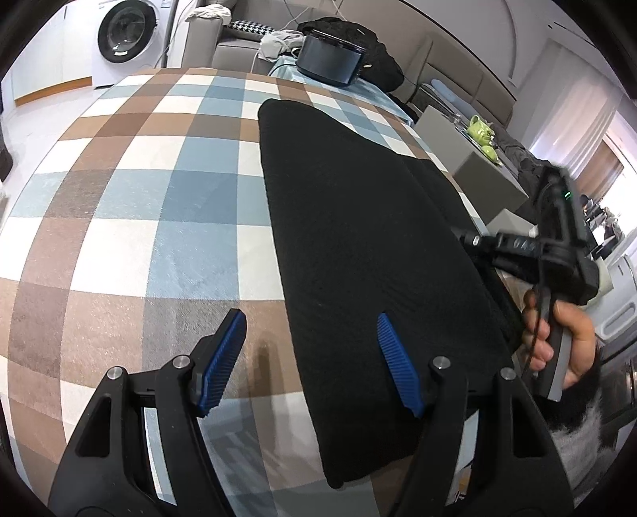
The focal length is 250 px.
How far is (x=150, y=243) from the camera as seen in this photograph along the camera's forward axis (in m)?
0.167

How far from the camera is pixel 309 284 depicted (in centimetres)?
18.5

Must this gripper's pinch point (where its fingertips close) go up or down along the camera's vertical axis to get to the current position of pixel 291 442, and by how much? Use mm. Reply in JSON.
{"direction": "down", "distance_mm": 93}

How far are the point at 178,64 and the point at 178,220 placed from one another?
1.958 meters

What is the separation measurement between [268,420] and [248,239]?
0.145 meters

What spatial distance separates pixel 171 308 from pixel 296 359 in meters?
0.095

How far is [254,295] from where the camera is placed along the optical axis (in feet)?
0.584

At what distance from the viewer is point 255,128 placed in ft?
1.030

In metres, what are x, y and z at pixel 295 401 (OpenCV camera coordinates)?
(-0.011, 0.105, 0.141)

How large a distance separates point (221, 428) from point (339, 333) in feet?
0.348

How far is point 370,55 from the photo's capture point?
1211 mm

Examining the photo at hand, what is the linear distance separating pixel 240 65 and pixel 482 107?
282.7 centimetres

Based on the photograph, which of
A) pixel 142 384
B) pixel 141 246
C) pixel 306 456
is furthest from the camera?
pixel 141 246

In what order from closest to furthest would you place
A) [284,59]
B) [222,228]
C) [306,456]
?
1. [306,456]
2. [222,228]
3. [284,59]

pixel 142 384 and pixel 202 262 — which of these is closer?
pixel 142 384

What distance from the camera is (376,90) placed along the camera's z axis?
1.217 meters

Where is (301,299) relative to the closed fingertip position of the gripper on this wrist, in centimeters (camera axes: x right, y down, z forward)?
(-0.7, 0.3, 4.7)

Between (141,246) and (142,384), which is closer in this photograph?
(142,384)

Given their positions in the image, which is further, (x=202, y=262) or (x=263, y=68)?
(x=263, y=68)

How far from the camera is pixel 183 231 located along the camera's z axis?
185 mm

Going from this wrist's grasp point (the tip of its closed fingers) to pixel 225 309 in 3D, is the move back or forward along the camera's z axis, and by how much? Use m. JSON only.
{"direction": "forward", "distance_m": 0.033}

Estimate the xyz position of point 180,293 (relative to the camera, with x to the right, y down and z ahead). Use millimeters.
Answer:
(-95, 33, 156)

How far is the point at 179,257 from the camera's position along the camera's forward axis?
0.171 m

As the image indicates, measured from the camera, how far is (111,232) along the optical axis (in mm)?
156

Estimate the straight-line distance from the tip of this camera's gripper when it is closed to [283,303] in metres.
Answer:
0.056

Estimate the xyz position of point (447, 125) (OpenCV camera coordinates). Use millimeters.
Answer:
(518, -466, 734)
